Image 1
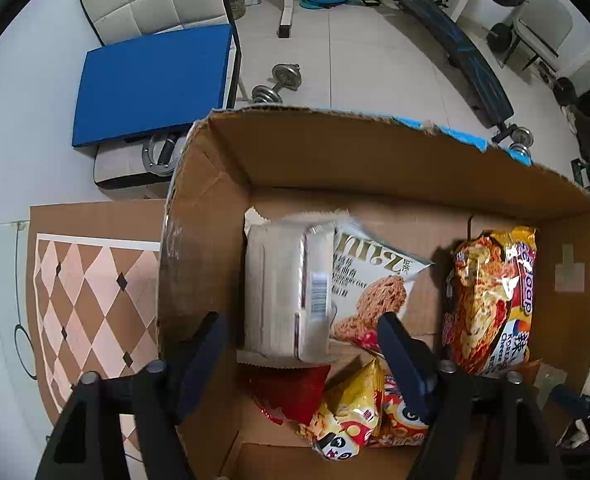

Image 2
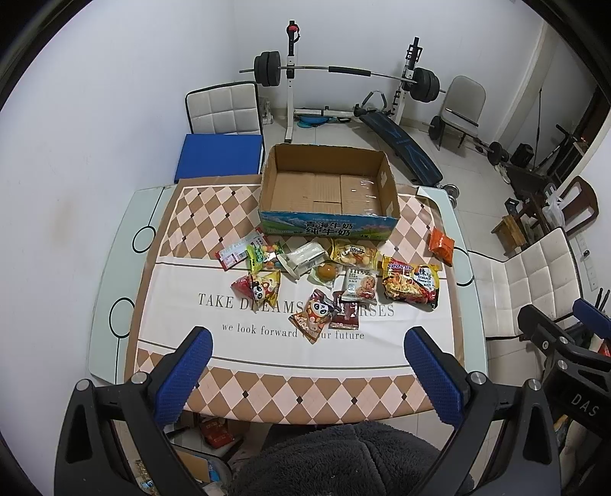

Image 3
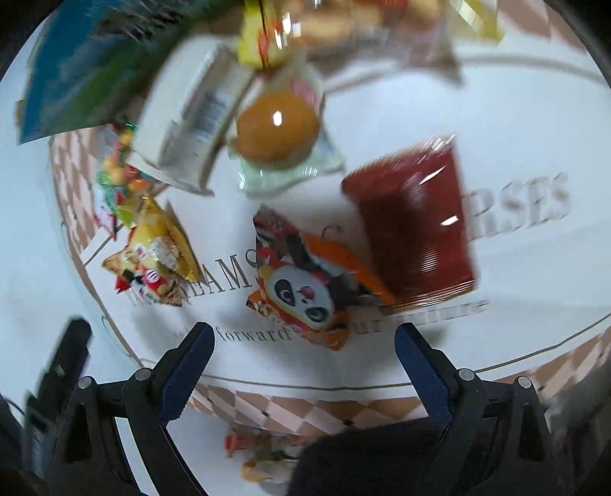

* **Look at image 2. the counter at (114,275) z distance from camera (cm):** 55.3
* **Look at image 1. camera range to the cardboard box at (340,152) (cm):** 12.7
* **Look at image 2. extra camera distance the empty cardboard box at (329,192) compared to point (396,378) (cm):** 21.9
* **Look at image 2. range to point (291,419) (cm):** 41.7
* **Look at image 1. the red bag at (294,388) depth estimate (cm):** 15.8
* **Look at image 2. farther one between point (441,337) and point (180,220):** point (180,220)
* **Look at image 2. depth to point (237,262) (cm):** 57.6
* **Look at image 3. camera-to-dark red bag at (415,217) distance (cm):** 12.8
